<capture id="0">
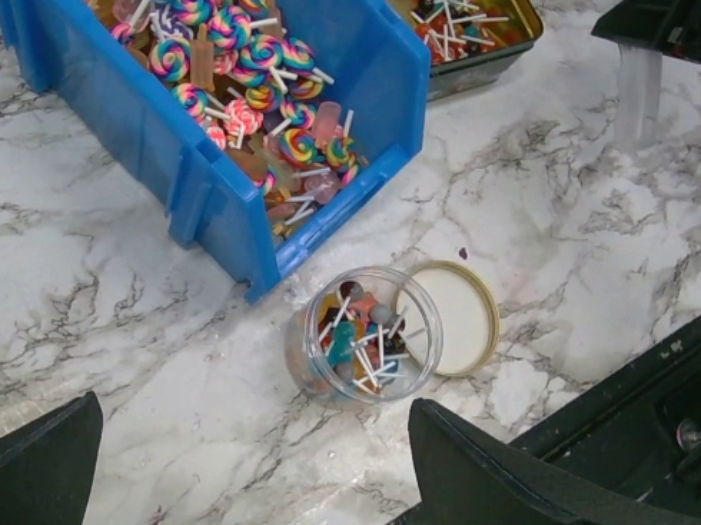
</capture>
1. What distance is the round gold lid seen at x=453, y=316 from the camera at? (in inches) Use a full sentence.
Along the camera's viewing axis, the round gold lid seen at x=453, y=316 is 16 in out.
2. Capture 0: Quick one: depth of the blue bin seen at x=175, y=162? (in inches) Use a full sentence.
The estimated depth of the blue bin seen at x=175, y=162 from the camera is 11 in.
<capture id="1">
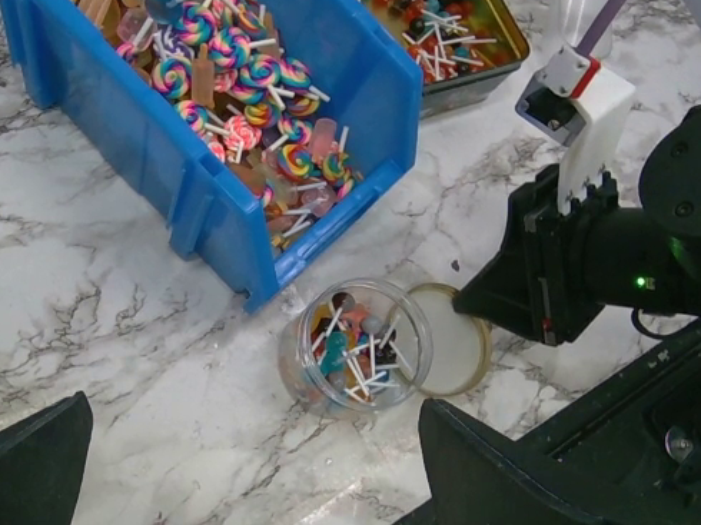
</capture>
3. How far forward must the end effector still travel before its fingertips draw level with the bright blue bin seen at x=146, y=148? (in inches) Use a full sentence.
Along where the gripper points, the separation between its tips and the bright blue bin seen at x=146, y=148 is 8 in.
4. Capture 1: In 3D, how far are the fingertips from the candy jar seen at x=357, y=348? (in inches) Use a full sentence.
The distance separating the candy jar seen at x=357, y=348 from the fingertips is 9 in.
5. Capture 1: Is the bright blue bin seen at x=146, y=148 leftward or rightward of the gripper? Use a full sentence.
The bright blue bin seen at x=146, y=148 is positioned to the gripper's left.
